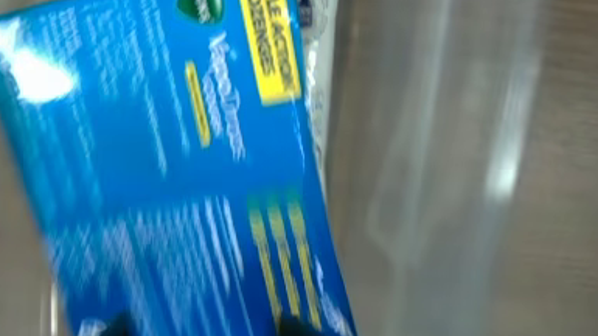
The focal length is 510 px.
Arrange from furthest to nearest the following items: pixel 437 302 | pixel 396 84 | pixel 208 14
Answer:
pixel 437 302, pixel 396 84, pixel 208 14

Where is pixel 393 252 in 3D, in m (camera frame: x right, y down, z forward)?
(0.039, 0.036, 0.223)

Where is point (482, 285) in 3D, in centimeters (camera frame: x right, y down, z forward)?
(7.7, 5.0, 23.3)

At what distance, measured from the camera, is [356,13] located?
0.655ft

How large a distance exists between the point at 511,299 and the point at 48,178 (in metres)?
0.201

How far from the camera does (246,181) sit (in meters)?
0.118

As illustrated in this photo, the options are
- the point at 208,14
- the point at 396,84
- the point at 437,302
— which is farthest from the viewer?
the point at 437,302

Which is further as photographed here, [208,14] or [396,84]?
[396,84]

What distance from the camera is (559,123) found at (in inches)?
8.77

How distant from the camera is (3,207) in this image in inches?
7.59

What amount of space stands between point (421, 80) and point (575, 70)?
0.062 metres

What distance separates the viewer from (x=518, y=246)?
0.232 m

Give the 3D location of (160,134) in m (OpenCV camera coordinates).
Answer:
(-0.032, -0.008, 0.114)

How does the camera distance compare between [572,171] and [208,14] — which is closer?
[208,14]

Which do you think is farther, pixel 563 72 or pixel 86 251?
pixel 563 72

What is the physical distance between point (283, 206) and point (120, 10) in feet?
0.195

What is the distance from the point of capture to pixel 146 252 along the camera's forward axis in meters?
0.116

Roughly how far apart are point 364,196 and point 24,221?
0.142m

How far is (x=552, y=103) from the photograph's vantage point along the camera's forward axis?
0.220 metres

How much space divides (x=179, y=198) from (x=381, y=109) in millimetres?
116

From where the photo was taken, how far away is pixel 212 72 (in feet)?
0.381

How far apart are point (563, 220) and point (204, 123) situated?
0.179 m

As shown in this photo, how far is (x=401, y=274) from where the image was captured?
22.6cm
